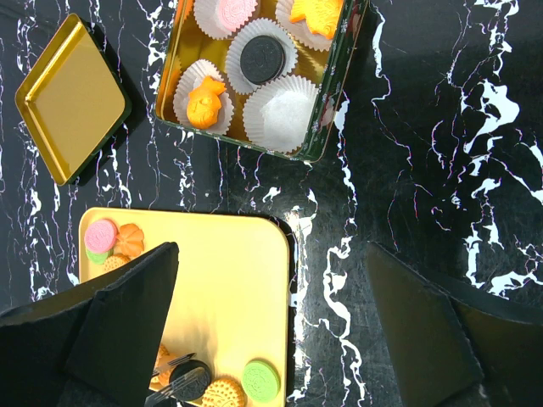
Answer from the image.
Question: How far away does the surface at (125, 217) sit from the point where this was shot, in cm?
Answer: approximately 42.7 centimetres

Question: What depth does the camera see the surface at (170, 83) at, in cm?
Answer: approximately 34.2 centimetres

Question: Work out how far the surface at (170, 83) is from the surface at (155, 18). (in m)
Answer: approximately 0.123 metres

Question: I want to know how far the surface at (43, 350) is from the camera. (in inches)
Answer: approximately 2.5 inches

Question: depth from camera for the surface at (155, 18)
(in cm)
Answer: approximately 40.0 centimetres

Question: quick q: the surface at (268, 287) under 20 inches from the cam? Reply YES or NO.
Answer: YES

